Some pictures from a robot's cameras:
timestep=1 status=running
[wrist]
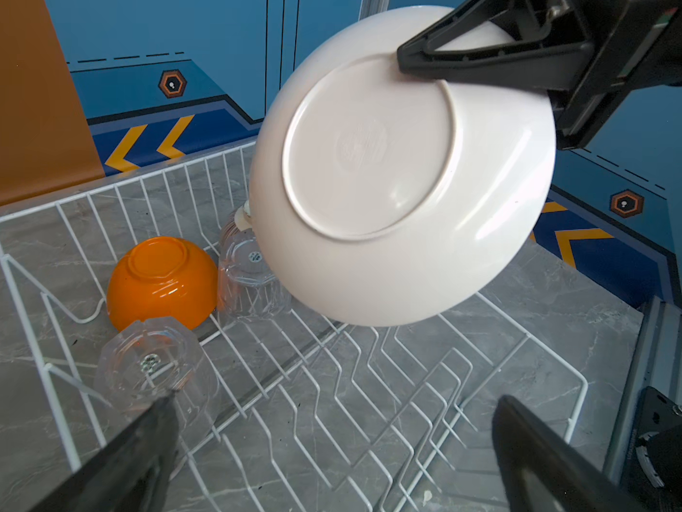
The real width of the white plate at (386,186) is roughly 16.4 cm.
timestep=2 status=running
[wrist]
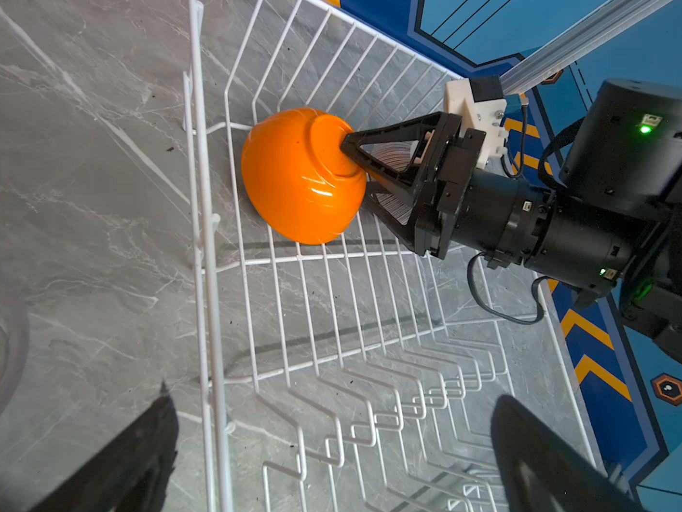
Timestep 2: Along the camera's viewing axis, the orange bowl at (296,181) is 24.1 cm out.
